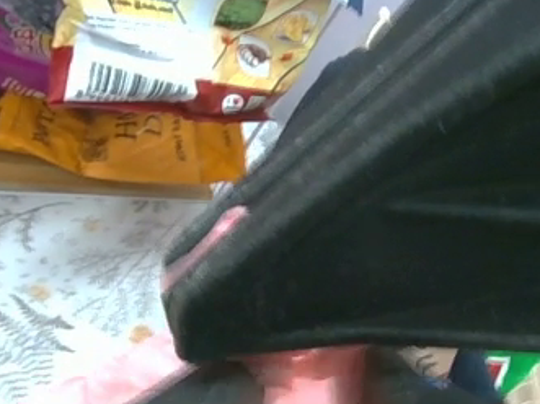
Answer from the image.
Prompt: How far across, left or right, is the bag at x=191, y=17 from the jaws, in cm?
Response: Left: 7.7 centimetres.

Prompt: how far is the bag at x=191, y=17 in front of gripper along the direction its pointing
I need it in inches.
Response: 10.8 inches.

